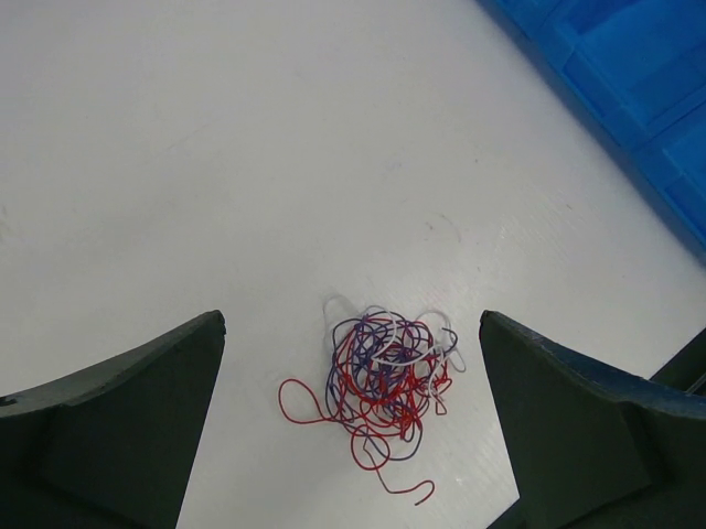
how far is it the spot at pixel (341, 47) to the spot at pixel (632, 192)
(in cm)

That's roughly 33.2 cm.

Give me the range from the camera to the spot at pixel (263, 373). (in cm)

About 37.4 cm.

Find the real distance, not the image one, between the spot at pixel (92, 326) and the spot at pixel (405, 62). (in cm)

39.6 cm or so.

If I'm looking through this camera, how far away is the spot at pixel (92, 326)? (in cm)

Its depth is about 37.4 cm.

What's the range from the camera to the spot at pixel (331, 256)? (in cm)

Maybe 40.0 cm.

Could you check which is nearer to the camera, the spot at pixel (341, 47) or the spot at pixel (161, 292)?

The nearer one is the spot at pixel (161, 292).

Is the spot at pixel (405, 62) in excess of 80 cm from the lens? True or false?

False.

